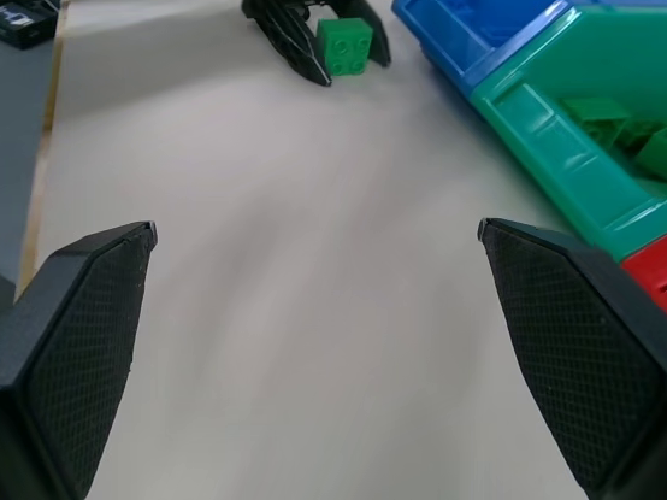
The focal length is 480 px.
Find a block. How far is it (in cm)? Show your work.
Location: (346, 46)
Opposite edges: (344, 18), (344, 75)
Apparent size = 75 - 18 = 57 px
True size: about 3.5 cm
Depth = focal length * true size / apparent size = 480 * 3.5 / 57 = 29.5 cm
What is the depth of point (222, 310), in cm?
18.3
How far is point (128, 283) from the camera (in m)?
0.086
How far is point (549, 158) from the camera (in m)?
0.225
